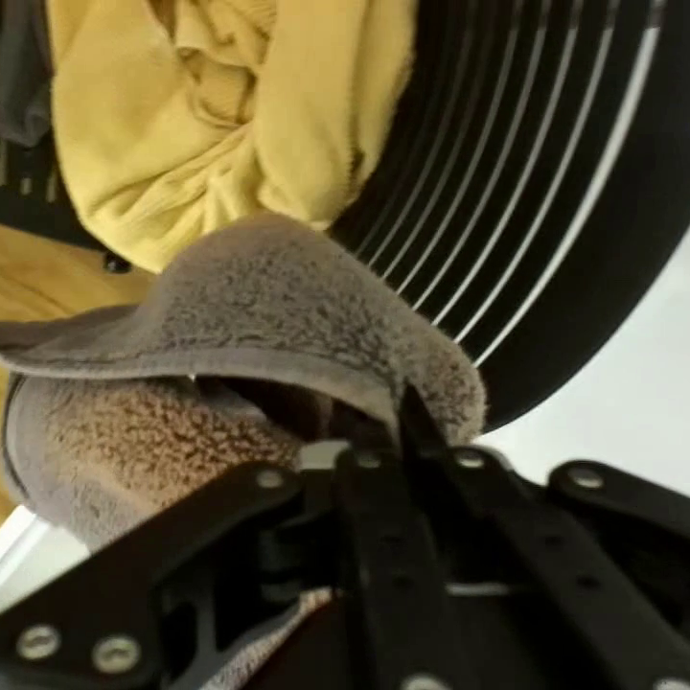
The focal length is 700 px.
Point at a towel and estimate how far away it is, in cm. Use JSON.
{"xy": [226, 97], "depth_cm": 66.4}
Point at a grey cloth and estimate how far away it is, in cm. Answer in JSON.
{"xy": [17, 89], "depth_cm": 68.4}
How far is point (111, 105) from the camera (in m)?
0.66
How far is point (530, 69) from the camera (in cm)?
47.6
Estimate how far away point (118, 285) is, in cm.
131.1
